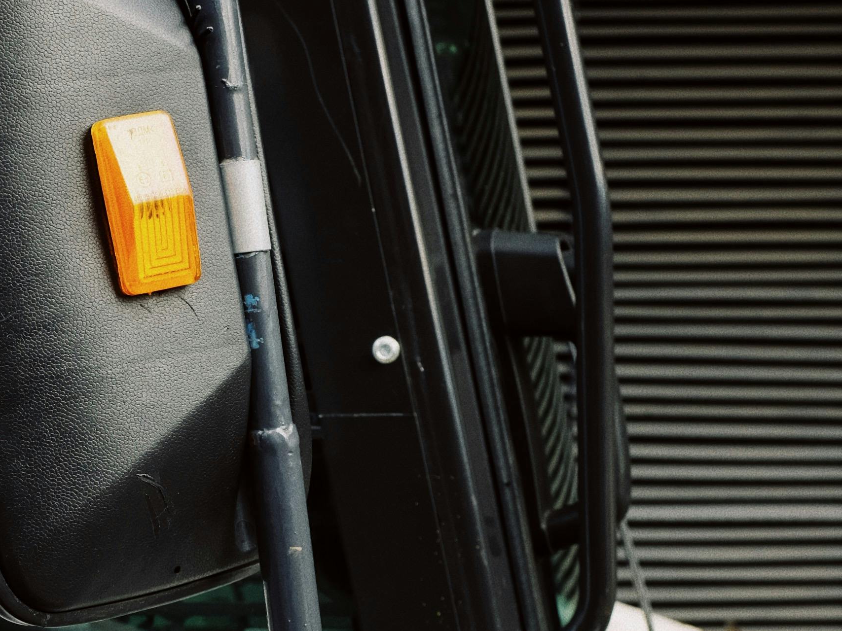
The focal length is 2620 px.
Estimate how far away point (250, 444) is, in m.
1.279
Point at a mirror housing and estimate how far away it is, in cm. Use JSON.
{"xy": [33, 242], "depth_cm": 120.9}
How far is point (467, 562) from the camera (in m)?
1.598
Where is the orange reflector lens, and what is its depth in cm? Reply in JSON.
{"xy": [148, 202], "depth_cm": 122.7}
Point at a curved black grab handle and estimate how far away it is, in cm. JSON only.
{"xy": [562, 104], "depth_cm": 149.3}
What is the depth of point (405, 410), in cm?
158.3
